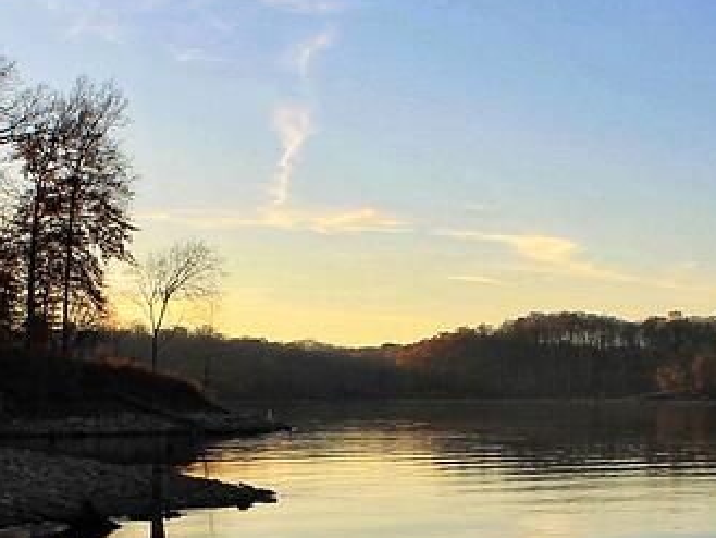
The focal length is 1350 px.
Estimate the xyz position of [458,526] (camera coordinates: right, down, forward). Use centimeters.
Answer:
(280, 719, 3732)

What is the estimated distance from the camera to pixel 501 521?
125 ft

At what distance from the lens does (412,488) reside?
50.7 meters

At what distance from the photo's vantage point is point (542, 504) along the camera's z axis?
4311 cm

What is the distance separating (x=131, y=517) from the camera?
132 feet

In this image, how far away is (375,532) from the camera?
3596 centimetres

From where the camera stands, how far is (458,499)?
45.7 metres

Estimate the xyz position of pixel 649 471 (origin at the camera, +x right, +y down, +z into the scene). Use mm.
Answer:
(12852, 8934, 58957)

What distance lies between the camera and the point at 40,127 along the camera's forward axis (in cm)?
6254

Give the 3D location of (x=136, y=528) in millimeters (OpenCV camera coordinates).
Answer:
(-6244, 7292, 37553)

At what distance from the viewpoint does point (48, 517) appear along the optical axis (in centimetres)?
3843

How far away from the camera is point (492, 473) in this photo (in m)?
58.4
